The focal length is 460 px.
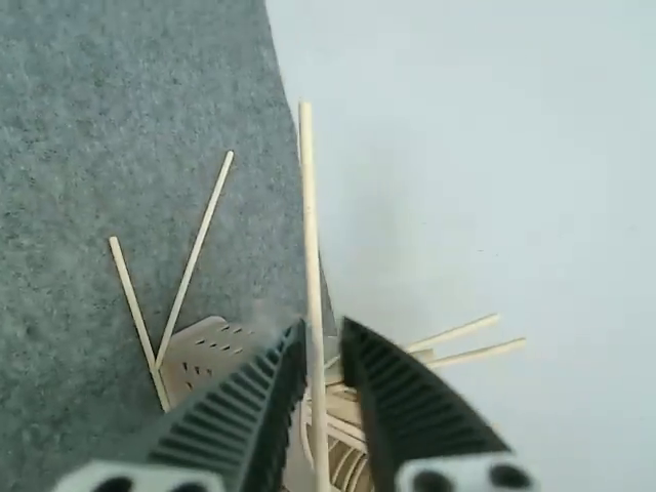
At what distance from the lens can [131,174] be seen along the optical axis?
1.145 feet

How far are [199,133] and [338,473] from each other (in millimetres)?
287

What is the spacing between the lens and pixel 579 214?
0.37 m

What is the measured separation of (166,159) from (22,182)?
107mm

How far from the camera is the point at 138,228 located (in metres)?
0.35

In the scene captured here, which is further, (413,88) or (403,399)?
(413,88)

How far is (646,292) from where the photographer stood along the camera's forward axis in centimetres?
36.4

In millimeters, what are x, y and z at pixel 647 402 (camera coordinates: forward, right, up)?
(392, 273, -131)

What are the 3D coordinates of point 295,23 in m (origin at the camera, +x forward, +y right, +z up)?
(0.450, -0.030, 0.218)

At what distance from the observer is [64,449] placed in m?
0.32

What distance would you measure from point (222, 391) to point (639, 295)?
1.256ft

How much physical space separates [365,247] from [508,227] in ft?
0.49

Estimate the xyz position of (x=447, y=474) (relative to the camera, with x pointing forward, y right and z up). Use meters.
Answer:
(0.073, 0.019, -0.035)

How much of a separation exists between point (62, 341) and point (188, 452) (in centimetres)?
28.1

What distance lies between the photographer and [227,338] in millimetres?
367

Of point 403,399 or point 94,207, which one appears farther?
point 94,207

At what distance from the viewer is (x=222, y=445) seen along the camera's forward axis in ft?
0.27

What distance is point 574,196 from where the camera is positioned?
0.37m

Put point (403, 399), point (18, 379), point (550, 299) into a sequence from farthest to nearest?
point (550, 299) → point (18, 379) → point (403, 399)

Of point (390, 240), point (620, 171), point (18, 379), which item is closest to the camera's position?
point (18, 379)

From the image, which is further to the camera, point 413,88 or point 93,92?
point 413,88

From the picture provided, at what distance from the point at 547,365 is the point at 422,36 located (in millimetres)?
315

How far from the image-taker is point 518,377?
0.45m
